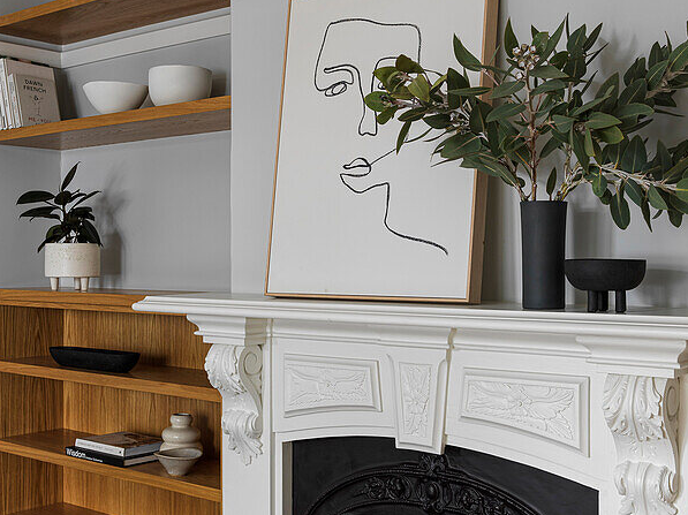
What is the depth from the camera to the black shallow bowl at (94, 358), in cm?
294.5
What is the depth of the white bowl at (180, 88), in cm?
287.1
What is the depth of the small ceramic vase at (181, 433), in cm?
287.5
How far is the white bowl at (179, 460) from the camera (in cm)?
276.8
